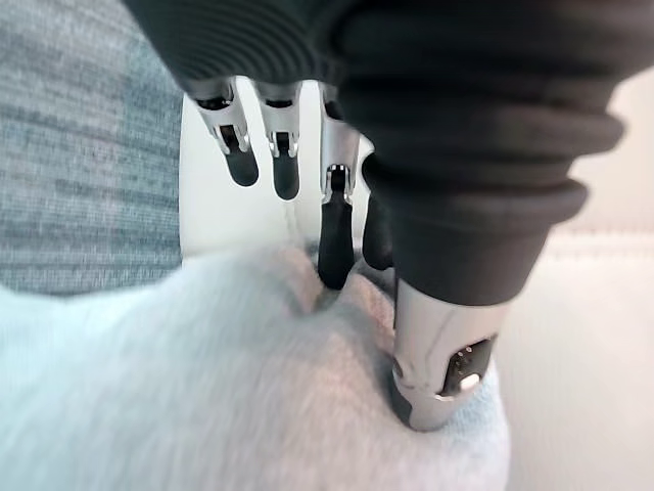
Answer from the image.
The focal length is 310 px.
Q: Estimate the camera's range to point (471,347).
A: In camera coordinates, point (471,347) has a depth of 2.8 inches.
Q: Need depth of point (171,25) from the camera.
A: In this image, the depth of point (171,25) is roughly 2.7 inches.
Q: What is the distance between the camera and point (327,450)?
A: From where the picture was taken, point (327,450) is about 3.6 inches away.
Q: how far is it point (390,96) to point (289,188)
A: The distance separating point (390,96) and point (289,188) is roughly 4.7 inches.
Q: How far off is point (289,188) from whoever took this picture?
A: The camera is separated from point (289,188) by 6.5 inches.
Q: If you measured from the camera, would point (390,96) or point (243,457) be closer?
A: Of the two, point (390,96) and point (243,457), the one nearest the camera is point (390,96).
